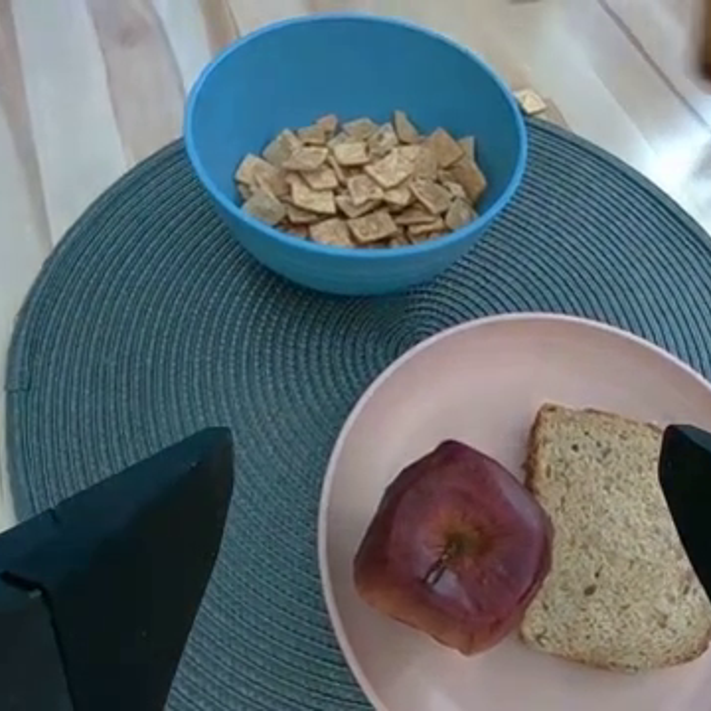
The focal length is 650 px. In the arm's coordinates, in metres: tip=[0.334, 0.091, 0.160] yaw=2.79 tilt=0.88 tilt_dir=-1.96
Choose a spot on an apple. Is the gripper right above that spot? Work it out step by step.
Apple: at (451, 563)
Spot straight below the gripper: (426, 571)
Offset right in the image ≈ 0.008 m
Offset up in the image ≈ 0.003 m
Image right, in the arm's axes = (cos(yaw), sin(yaw)) = (cos(2.79), sin(2.79)) = (-0.939, 0.344)
Image up, in the arm's axes = (-sin(yaw), cos(yaw)) = (-0.344, -0.939)
Move = offset right × image right + offset up × image up = 0.008 × (-0.939, 0.344) + 0.003 × (-0.344, -0.939) = (-0.009, 0.000) m
Target = tip + move = (0.334, 0.091) + (-0.009, 0.000) = (0.325, 0.091) m
Distance to move = √((-0.009)² + 0.000²) = 0.009 m
Lined up (within 0.02 m)? 0.009 < 0.02, so yes
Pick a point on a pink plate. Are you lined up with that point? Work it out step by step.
Pink plate: at (465, 388)
Spot straight below the gripper: (426, 571)
Offset right in the image ≈ 0.023 m
Offset up in the image ≈ 0.094 m
Image right, in the arm's axes = (cos(yaw), sin(yaw)) = (cos(2.79), sin(2.79)) = (-0.939, 0.344)
Image up, in the arm's axes = (-sin(yaw), cos(yaw)) = (-0.344, -0.939)
Move = offset right × image right + offset up × image up = 0.023 × (-0.939, 0.344) + 0.094 × (-0.344, -0.939) = (-0.054, -0.080) m
Target = tip + move = (0.334, 0.091) + (-0.054, -0.080) = (0.280, 0.011) m
Distance to move = √((-0.054)² + (-0.080)²) = 0.097 m
Lined up (within 0.02 m)? 0.097 ≥ 0.02, so no
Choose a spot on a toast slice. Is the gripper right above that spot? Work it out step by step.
Toast slice: at (623, 615)
Spot straight below the gripper: (426, 571)
Offset right in the image ≈ 0.079 m
Offset up in the image ≈ -0.003 m
Image right, in the arm's axes = (cos(yaw), sin(yaw)) = (cos(2.79), sin(2.79)) = (-0.939, 0.344)
Image up, in the arm's axes = (-sin(yaw), cos(yaw)) = (-0.344, -0.939)
Move = offset right × image right + offset up × image up = 0.079 × (-0.939, 0.344) + (-0.003) × (-0.344, -0.939) = (-0.073, 0.030) m
Target = tip + move = (0.334, 0.091) + (-0.073, 0.030) = (0.261, 0.121) m
Distance to move = √((-0.073)² + 0.030²) = 0.079 m
Lined up (within 0.02 m)? 0.079 ≥ 0.02, so no
